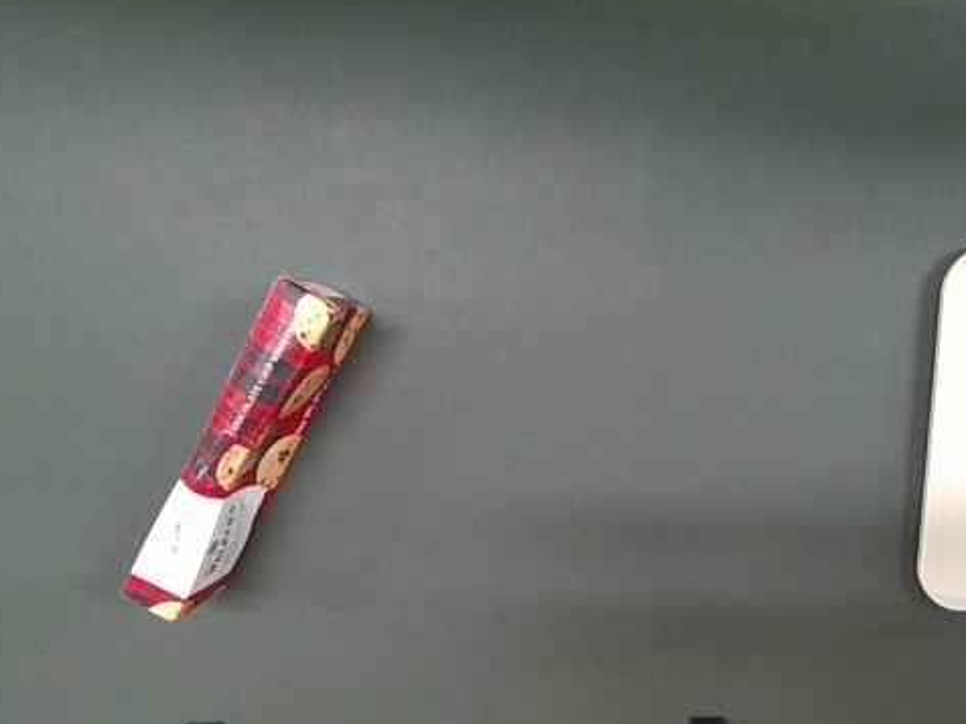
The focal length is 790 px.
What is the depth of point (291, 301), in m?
0.45
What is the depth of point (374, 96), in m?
0.51
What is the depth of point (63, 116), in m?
0.50
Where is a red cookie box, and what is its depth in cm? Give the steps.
Location: (248, 443)
Edge pixels: (152, 613), (327, 289)
Size in pixels = sqrt((327 - 152)^2 + (613 - 289)^2) = 368 px
Physical size: about 22.8 cm
Depth = focal length * physical size / size in pixels = 790 * 22.8 / 368 = 48.9 cm
